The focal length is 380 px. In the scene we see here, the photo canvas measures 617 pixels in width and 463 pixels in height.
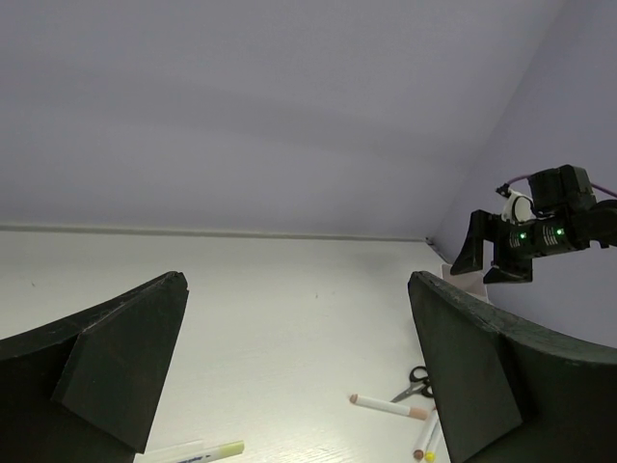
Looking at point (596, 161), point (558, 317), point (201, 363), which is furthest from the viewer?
point (558, 317)

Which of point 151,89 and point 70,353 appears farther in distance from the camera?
point 151,89

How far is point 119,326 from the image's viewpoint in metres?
0.099

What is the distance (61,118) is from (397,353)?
2.294ft

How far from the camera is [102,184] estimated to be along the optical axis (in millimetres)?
704

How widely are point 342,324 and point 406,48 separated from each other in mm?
569

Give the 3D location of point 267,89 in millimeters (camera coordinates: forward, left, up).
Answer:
(713, 83, 280)

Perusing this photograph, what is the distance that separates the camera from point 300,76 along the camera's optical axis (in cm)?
72.2

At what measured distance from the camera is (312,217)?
0.939 metres

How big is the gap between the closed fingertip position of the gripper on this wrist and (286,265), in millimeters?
650

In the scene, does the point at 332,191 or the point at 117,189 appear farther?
the point at 332,191

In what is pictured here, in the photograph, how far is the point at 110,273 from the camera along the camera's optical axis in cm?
62.5

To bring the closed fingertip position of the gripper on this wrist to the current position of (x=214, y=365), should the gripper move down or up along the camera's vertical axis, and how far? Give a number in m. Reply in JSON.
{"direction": "down", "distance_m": 0.167}

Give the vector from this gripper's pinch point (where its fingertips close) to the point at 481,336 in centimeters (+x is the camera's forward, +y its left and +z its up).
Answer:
(-6.0, -4.6, -0.7)

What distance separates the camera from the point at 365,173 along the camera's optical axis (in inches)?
36.21

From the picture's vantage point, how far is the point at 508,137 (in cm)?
95.0

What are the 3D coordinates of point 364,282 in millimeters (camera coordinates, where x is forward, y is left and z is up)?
(832, -118, -99)

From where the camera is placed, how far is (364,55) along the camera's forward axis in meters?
0.745

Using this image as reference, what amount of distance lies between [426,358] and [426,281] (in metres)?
0.027

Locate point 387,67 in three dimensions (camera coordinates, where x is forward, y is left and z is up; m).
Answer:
(0.775, -0.157, 0.351)

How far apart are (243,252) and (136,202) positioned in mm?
234

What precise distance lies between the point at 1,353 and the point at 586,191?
62.8 cm

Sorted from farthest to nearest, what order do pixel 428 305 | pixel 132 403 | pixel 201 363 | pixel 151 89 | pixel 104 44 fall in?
pixel 151 89 → pixel 104 44 → pixel 201 363 → pixel 428 305 → pixel 132 403

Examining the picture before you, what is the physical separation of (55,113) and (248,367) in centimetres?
51.4

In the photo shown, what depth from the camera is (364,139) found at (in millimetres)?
861

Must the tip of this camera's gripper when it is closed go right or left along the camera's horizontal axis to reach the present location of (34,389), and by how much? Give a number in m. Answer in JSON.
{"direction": "left", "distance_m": 0.046}
